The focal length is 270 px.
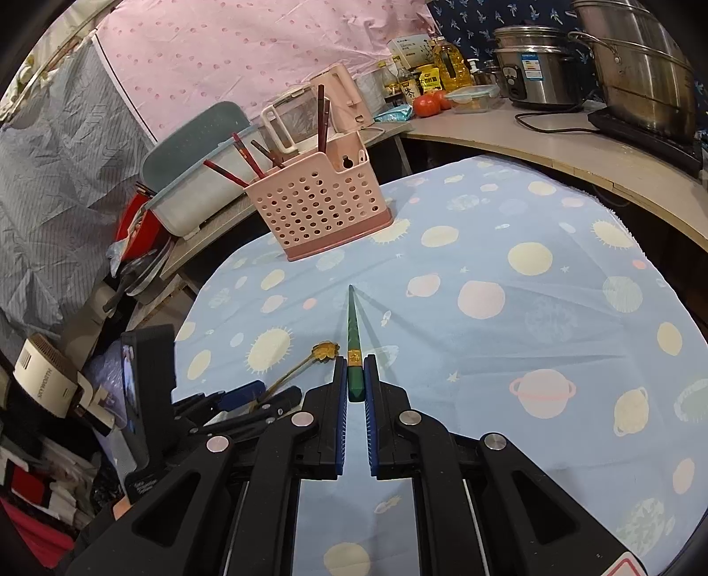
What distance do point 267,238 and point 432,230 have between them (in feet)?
1.194

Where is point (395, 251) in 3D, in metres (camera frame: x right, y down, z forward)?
(0.050, -0.059, 0.347)

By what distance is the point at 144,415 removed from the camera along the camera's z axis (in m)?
0.112

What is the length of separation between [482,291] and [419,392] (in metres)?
0.116

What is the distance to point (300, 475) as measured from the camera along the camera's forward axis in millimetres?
63

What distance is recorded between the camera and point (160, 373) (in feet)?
0.423

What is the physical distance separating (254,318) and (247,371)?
91mm

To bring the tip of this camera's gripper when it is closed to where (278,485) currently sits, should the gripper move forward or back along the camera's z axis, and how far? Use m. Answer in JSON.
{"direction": "back", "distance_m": 0.079}

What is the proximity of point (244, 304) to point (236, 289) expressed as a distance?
0.216 ft

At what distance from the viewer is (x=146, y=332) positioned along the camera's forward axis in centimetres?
12.6

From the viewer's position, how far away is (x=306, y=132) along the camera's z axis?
882mm

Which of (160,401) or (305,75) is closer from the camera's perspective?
(160,401)

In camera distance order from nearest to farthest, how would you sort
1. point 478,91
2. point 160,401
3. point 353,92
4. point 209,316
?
1. point 160,401
2. point 209,316
3. point 478,91
4. point 353,92

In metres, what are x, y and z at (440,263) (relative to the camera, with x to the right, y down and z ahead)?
(0.095, -0.039, 0.298)

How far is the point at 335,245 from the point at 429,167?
1.989 ft

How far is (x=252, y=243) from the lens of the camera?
0.591 meters

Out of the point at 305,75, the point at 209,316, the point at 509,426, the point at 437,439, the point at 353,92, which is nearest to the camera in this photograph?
the point at 437,439

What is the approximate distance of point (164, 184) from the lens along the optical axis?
72.9 cm

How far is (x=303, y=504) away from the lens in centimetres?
16.8

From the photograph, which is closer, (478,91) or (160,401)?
(160,401)

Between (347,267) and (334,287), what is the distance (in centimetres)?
3.5

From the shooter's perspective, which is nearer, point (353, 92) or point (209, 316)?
point (209, 316)

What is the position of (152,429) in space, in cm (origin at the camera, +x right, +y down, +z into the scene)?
(-11.9, 7.6, 11.4)

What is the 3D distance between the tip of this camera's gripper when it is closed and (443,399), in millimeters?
99

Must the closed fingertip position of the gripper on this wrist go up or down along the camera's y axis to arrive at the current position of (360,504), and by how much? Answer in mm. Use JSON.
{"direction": "down", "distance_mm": 111}

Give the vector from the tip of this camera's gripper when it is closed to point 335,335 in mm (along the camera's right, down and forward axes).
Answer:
(-23, 2, 158)

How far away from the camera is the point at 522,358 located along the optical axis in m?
0.184
